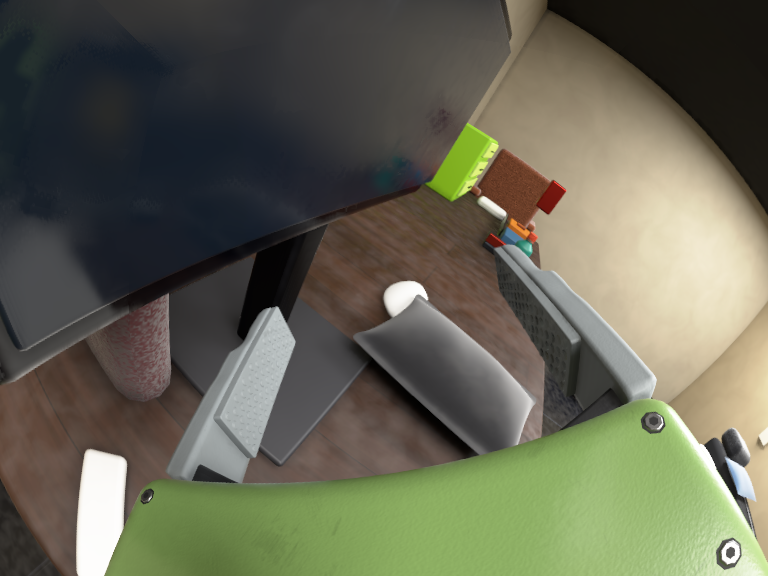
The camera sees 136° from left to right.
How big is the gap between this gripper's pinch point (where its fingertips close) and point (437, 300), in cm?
61.5

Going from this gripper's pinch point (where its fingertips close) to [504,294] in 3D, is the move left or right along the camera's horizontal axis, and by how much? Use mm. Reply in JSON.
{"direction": "right", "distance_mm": 50}

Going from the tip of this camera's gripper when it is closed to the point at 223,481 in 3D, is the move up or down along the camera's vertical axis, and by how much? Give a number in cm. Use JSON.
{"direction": "down", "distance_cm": 4.4}

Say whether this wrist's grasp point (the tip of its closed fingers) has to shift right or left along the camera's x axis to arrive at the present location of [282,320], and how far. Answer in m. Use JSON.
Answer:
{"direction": "left", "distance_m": 0.050}

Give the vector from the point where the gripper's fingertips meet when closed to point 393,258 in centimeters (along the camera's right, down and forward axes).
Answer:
(2.2, -7.7, 65.2)

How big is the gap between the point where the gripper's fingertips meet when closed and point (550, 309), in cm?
7.6

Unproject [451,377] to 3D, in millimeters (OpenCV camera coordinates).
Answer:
(98, 130, 453)

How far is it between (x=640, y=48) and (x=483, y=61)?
3046 mm

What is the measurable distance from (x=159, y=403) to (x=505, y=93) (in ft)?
11.443

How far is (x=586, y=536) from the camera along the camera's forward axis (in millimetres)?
25

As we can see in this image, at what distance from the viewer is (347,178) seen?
0.811 feet

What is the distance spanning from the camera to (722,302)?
2289 millimetres

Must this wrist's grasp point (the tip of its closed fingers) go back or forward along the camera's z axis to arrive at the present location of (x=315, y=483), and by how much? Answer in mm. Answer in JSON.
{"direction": "back", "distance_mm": 99}

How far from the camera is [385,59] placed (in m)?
0.169

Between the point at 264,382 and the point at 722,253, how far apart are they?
4.292 m

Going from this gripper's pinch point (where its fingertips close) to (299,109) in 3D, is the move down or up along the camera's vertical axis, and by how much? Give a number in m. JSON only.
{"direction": "up", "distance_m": 0.095}

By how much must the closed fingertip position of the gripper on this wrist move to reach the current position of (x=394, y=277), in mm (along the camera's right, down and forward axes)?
(22, -28, 588)

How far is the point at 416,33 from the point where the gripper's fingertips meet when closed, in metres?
0.178

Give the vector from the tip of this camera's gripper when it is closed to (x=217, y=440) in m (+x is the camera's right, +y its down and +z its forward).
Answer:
(-0.053, 0.042, -0.063)

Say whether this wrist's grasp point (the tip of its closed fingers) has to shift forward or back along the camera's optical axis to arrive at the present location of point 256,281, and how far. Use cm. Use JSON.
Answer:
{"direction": "forward", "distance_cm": 19.9}
